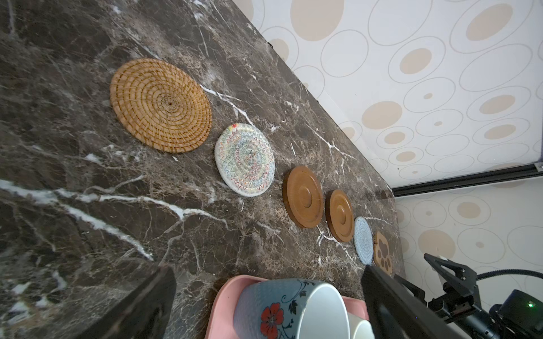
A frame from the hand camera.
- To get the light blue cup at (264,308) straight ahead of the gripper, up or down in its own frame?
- In the gripper's own frame, pointing straight at the light blue cup at (264,308) requires the gripper to move down.
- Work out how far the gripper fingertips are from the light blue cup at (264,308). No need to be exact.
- The Euclidean distance from the gripper fingertips to the light blue cup at (264,308) is 11 centimeters.
